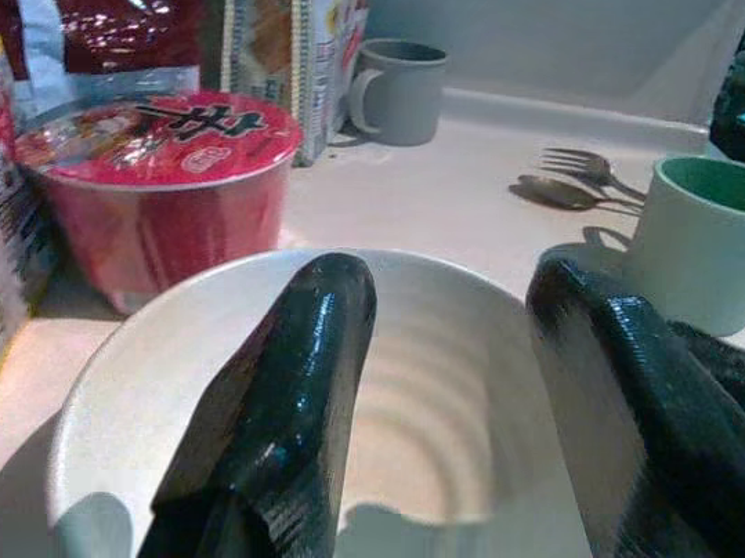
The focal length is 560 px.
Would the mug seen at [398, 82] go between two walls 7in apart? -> Yes
